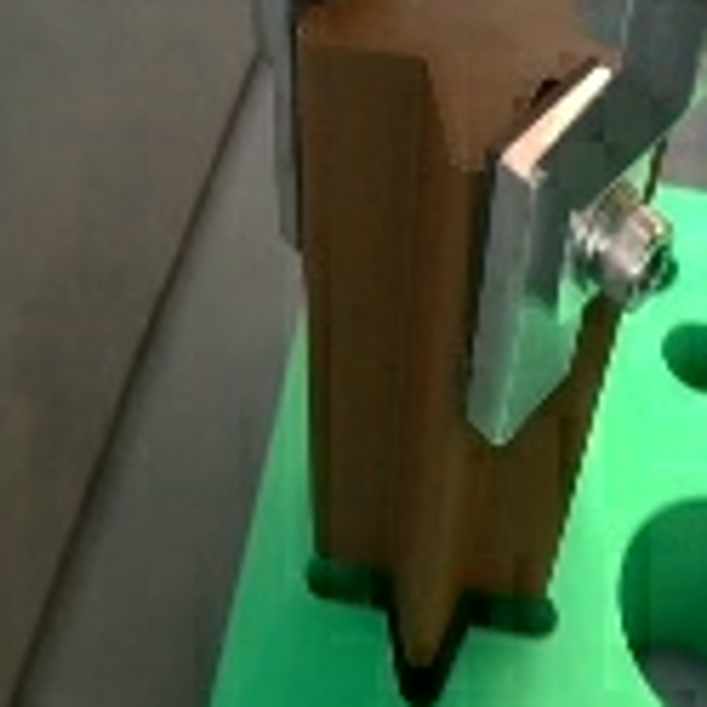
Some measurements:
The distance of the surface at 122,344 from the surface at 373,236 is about 0.173 metres.
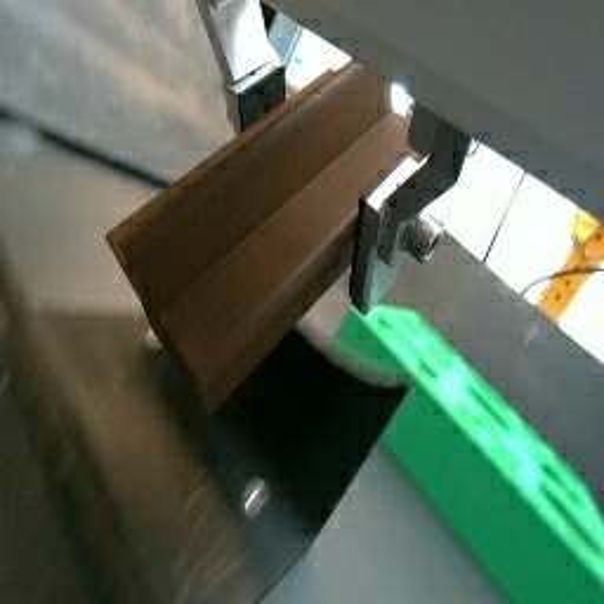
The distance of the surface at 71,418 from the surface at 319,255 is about 0.098 metres.
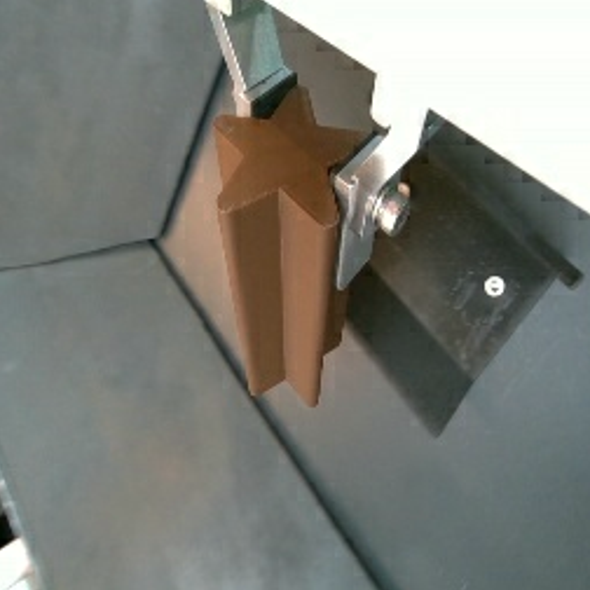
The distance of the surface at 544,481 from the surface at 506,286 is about 0.098 metres.
